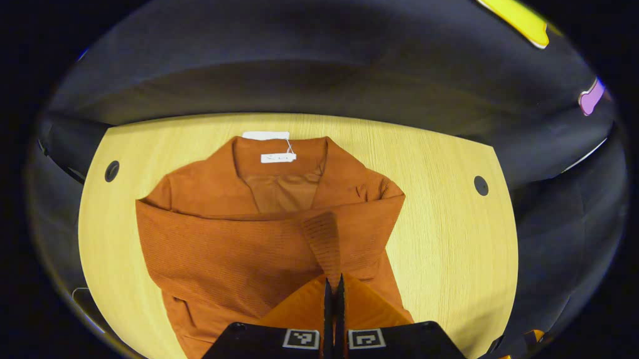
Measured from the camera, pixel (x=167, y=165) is 250 mm away.
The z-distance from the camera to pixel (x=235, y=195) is 253 mm.
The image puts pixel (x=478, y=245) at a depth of 273 mm.
